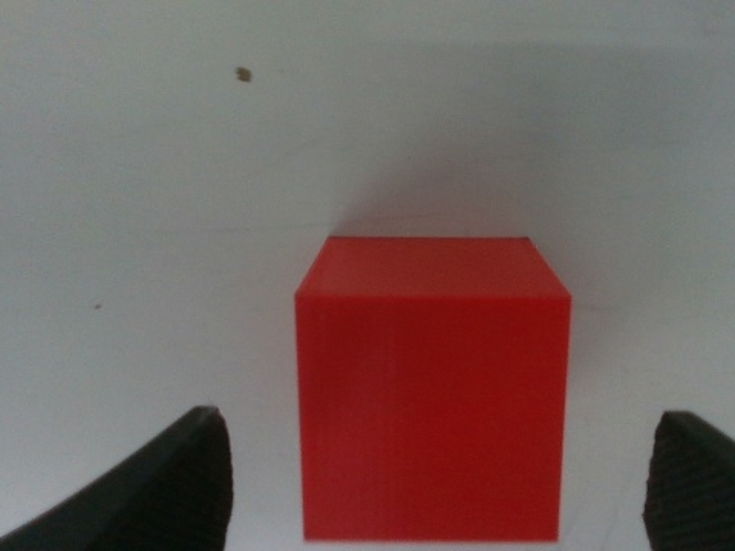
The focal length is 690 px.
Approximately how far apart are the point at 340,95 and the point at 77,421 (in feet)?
0.350

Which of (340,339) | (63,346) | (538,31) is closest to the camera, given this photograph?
(340,339)

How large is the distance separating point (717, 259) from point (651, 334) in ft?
0.078

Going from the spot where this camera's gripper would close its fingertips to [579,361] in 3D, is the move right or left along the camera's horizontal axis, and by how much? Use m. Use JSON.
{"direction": "right", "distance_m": 0.042}

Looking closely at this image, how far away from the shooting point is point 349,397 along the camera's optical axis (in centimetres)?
12.5

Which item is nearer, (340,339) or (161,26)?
(340,339)

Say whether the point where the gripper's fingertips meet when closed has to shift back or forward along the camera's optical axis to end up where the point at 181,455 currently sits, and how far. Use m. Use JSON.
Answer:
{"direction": "back", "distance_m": 0.020}

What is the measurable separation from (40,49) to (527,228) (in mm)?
120

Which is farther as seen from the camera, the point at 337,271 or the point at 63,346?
the point at 63,346

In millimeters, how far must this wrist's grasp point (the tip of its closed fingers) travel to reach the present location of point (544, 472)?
23

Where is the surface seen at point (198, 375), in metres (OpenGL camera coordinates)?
(-0.043, -0.025, -0.177)

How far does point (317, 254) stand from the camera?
6.63 inches

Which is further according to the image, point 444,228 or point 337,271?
point 444,228

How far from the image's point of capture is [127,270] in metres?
0.171

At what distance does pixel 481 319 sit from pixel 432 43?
0.232 ft

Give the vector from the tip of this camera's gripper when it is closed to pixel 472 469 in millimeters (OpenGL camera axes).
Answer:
(8, -3, -8)

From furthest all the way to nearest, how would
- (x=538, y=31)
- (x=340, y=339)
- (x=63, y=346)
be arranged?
(x=63, y=346), (x=538, y=31), (x=340, y=339)

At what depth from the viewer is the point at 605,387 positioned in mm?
174

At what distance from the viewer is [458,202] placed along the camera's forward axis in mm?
165

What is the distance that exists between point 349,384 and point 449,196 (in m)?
0.060

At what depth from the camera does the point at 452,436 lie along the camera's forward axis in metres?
0.125

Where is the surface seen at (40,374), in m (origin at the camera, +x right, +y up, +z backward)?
(-0.082, -0.025, -0.178)

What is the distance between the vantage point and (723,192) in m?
0.162

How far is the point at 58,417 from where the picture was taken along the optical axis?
0.594 feet

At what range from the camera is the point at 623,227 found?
0.541ft

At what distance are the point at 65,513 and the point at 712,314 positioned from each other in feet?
0.490

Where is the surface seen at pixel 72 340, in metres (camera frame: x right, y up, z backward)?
(-0.073, -0.016, -0.176)
